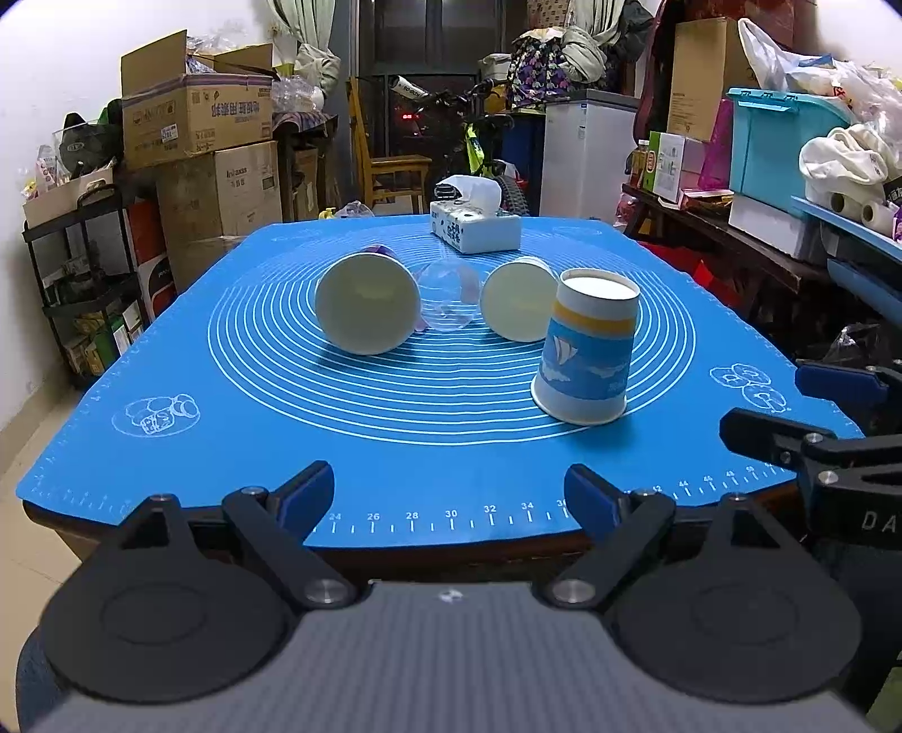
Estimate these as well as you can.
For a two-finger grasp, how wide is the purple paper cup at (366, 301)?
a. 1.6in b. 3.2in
b
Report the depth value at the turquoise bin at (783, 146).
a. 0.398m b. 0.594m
b
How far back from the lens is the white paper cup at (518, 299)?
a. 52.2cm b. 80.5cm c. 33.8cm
c
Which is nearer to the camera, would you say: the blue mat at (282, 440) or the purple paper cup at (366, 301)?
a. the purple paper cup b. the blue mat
b
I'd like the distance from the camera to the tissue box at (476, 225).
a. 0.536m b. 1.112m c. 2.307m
a
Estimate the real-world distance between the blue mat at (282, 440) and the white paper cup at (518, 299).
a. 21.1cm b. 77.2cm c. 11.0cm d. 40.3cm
a
